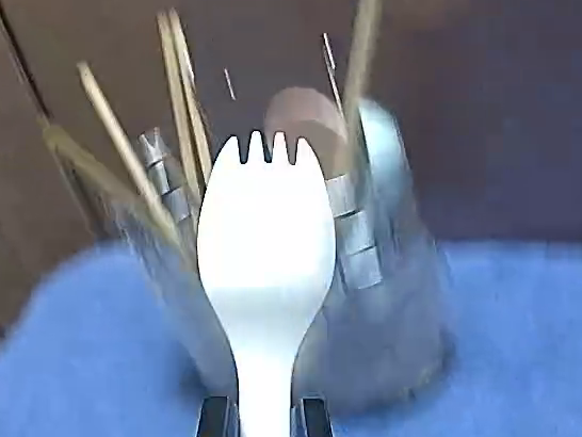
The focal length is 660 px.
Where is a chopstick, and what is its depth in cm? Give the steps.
Location: (167, 33)
Opposite edges: (163, 12), (197, 199)
Apparent size = √((197 − 163)² + (199 − 12)²) = 190 px
True size ≈ 9.6 cm
Depth = focal length × true size / apparent size = 660 × 9.6 / 190 = 33.3 cm
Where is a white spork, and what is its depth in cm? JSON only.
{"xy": [268, 236], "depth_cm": 12.1}
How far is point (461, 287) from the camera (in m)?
0.369
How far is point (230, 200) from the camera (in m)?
0.126
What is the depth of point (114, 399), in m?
0.383
